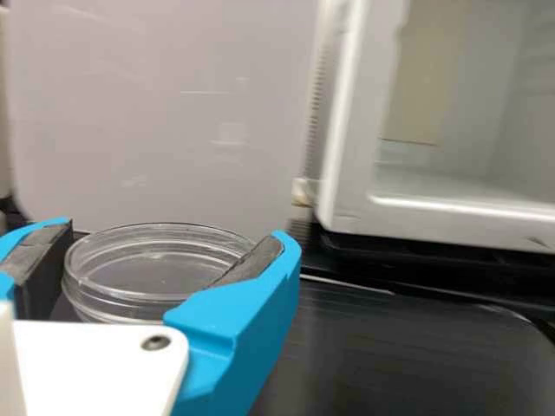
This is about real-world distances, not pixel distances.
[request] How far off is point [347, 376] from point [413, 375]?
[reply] 41 mm or so.
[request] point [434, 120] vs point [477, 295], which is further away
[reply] I think point [434, 120].
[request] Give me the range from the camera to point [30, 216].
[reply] About 389 mm.
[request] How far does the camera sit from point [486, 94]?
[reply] 583 mm, roughly.
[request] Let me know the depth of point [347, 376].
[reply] About 229 mm.
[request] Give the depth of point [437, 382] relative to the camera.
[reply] About 234 mm from the camera.
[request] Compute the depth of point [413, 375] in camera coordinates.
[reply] 236 mm or so.
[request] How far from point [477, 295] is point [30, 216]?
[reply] Roughly 428 mm in a straight line.
